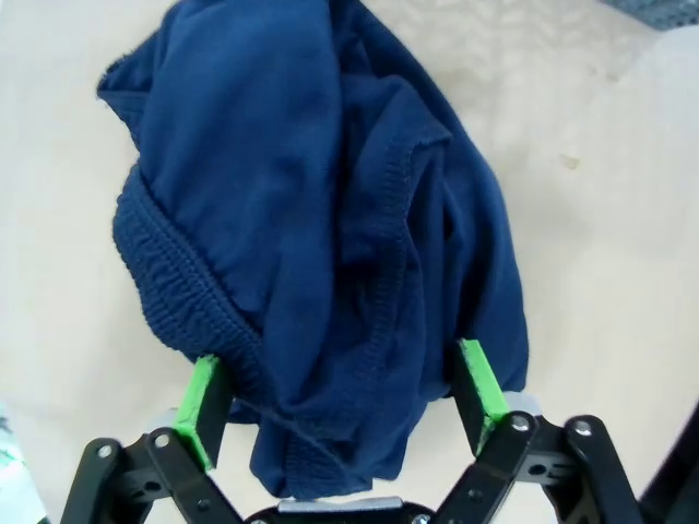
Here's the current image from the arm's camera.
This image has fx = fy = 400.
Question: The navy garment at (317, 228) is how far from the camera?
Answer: roughly 10.5 centimetres

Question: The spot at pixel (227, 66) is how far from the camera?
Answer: roughly 10.1 centimetres

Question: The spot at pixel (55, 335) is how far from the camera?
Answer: roughly 23.3 centimetres

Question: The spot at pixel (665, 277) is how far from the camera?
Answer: roughly 19.6 centimetres

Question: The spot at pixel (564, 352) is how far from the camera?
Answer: roughly 21.2 centimetres

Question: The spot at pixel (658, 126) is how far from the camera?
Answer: roughly 17.3 centimetres

